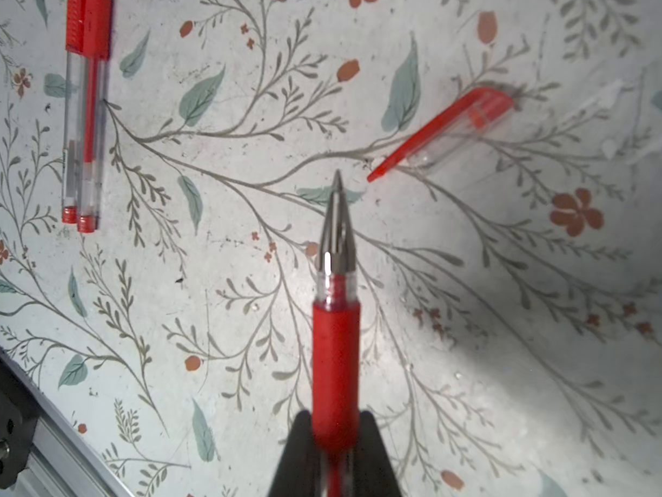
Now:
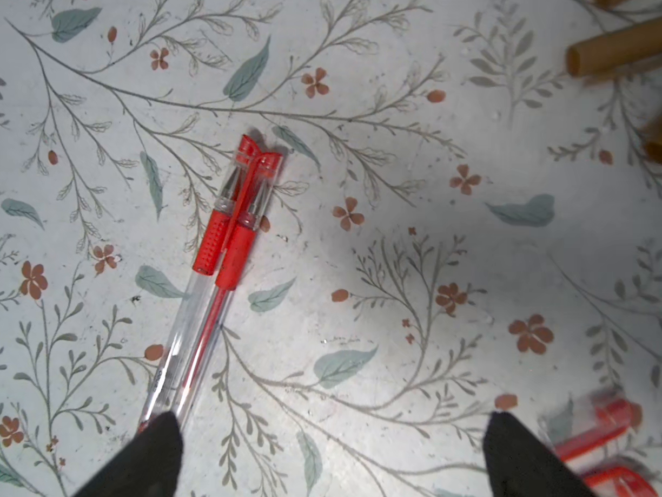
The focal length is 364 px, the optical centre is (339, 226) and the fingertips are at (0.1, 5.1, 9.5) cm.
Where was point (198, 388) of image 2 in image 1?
[102, 167]
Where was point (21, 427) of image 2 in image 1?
[5, 246]
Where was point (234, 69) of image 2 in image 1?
out of view
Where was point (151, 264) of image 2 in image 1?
[51, 71]
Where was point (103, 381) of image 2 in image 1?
[43, 188]
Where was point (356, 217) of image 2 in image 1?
out of view
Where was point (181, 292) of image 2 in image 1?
[76, 86]
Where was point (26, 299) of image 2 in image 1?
out of view
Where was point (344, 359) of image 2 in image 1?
[200, 91]
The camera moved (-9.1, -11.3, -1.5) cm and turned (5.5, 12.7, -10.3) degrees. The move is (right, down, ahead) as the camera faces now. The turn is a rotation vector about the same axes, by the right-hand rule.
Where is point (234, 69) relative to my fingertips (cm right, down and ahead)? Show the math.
Match in image 1: out of view, so can't triangulate
Estimated depth ~ 18.6 cm
Right of the camera ~ -5.3 cm
Down from the camera ~ -7.5 cm
Offset = (right, down, depth) - fingertips = (-5.3, -7.5, 18.6) - (0.1, 5.1, 9.5) = (-5.4, -12.6, 9.1) cm
Would closing now pinch that exact spot? no
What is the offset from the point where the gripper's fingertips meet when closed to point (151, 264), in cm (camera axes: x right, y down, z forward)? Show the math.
Match in image 1: (51, 71)
Lens distortion: small
Corrected for the turn = (51, 71) rotated by (-5.5, -12.7, 10.3) degrees = (-51, 17)
Disparity in y = 17 - 264 = -247 px
Pixels from centre = 17 - 226 = -209 px
Depth = (focal length * move down - pixels from centre * move ahead) / disparity = (364 * (-11.3) - (-209) * (-1.5)) / (-247) = (-4113.2 - 313.5) / (-247) = -4426.7 / (-247) = 17.9 cm
Right of the camera ~ -9.3 cm
Down from the camera ~ 1.7 cm
Offset = (right, down, depth) - fingertips = (-9.3, 1.7, 17.9) - (0.1, 5.1, 9.5) = (-9.4, -3.4, 8.4) cm
Would closing now pinch that exact spot? no
